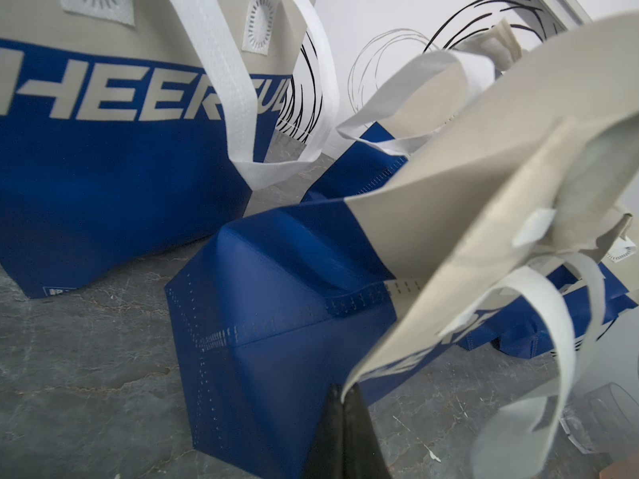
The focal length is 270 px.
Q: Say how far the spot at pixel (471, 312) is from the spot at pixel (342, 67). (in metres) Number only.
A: 0.572
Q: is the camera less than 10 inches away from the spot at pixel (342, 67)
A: no
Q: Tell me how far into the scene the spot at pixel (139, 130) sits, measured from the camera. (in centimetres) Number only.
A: 16.4
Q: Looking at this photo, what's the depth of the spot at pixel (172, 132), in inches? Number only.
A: 7.0
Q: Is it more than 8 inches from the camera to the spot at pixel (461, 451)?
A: yes
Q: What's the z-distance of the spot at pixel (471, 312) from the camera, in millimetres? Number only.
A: 83
